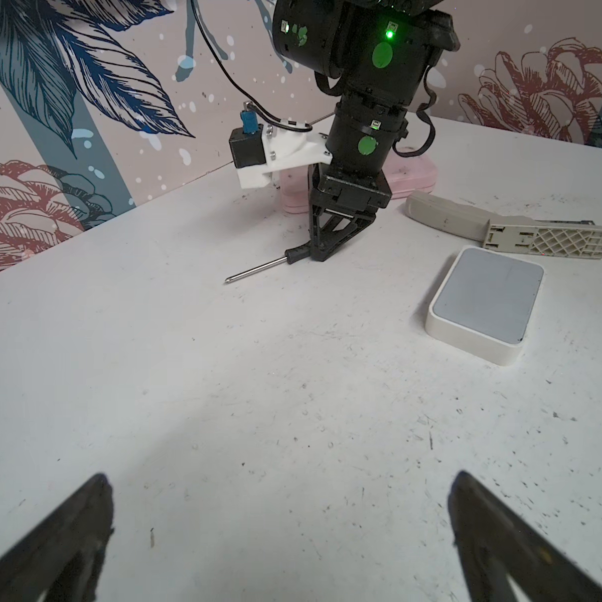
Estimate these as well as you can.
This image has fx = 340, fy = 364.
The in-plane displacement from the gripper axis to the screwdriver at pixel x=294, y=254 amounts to 24 mm to the right and 45 mm down.
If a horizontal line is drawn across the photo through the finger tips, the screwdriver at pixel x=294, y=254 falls above it.
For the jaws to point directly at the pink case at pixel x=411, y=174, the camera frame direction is up.
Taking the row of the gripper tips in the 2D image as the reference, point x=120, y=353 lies above it.
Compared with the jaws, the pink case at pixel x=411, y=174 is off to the right.
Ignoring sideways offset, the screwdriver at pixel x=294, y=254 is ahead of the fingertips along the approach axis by 294 mm.
